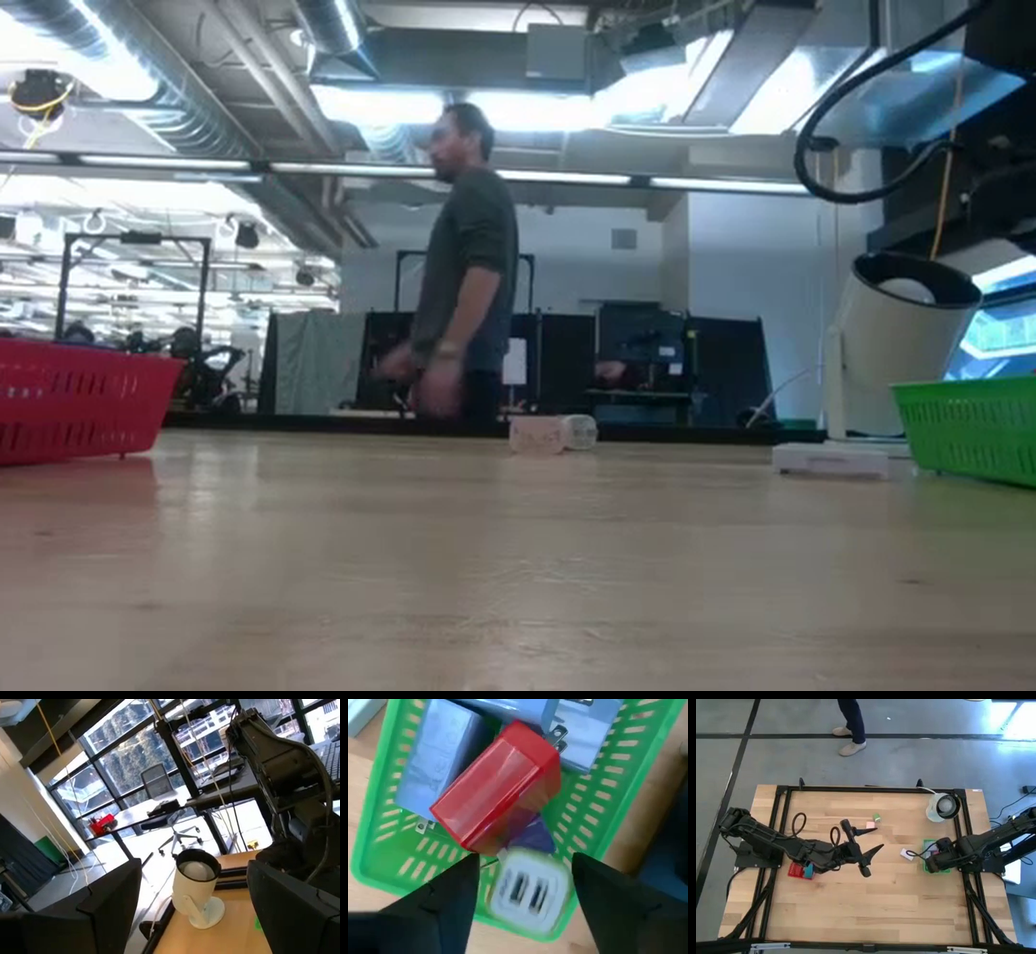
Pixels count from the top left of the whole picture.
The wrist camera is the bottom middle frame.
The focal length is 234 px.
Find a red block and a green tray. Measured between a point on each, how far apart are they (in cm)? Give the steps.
Red block: pixel (496, 781), depth ~ 8.7 cm
Green tray: pixel (374, 864), depth ~ 11.6 cm
Offset in the image plane ~ 7.2 cm
Depth offset = 11.6 - 8.7 = 2.9 cm
Straight-line distance = sqrt(offset in the image plane**2 + depth offset**2) = sqrt(7.2**2 + 2.9**2) = 7.8 cm
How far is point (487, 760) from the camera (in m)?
0.09
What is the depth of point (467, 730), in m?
0.10
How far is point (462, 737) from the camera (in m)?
0.10
